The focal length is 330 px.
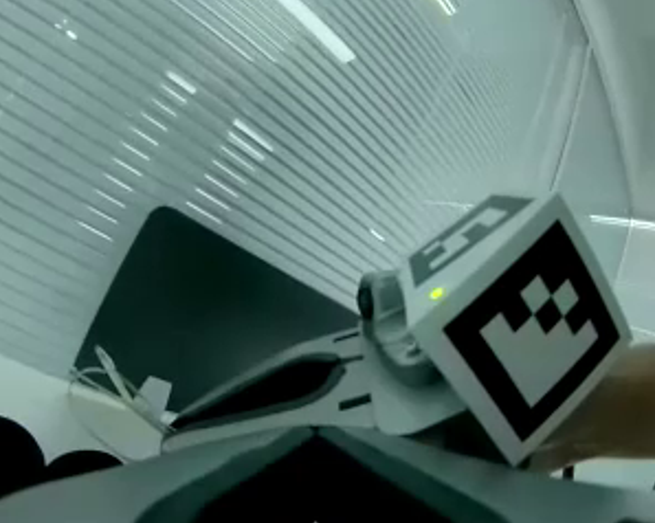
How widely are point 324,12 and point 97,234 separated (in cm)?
44.0

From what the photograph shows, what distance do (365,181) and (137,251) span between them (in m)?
0.352

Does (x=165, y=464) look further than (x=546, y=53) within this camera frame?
No

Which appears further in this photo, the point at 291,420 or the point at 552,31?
the point at 552,31

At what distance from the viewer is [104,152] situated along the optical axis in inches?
12.77

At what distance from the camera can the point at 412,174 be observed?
1.890 ft

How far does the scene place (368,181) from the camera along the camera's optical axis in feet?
1.722

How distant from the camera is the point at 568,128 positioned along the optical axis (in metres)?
0.930

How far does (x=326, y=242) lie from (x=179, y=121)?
267 millimetres

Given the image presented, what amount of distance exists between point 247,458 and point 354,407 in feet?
0.168

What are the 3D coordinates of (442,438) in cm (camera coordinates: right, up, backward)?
(3.8, -5.8, -9.8)

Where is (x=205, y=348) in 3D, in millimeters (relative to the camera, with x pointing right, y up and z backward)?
(-153, -110, -394)

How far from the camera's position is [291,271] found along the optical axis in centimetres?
48.1

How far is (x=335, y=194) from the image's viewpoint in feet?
1.629

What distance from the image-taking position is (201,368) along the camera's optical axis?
1.296 ft

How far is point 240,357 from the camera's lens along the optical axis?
0.422 m

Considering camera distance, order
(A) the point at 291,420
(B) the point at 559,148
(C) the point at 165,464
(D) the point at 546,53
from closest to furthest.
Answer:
(C) the point at 165,464 → (A) the point at 291,420 → (D) the point at 546,53 → (B) the point at 559,148

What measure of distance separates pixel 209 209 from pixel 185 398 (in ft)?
0.817

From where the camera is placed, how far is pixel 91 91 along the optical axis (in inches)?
11.85

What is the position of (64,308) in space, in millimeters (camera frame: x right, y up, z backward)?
(-312, -56, -327)

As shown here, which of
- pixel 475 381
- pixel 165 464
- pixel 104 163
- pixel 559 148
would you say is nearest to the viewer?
pixel 165 464

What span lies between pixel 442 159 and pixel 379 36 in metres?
0.255

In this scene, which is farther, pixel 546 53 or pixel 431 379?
pixel 546 53
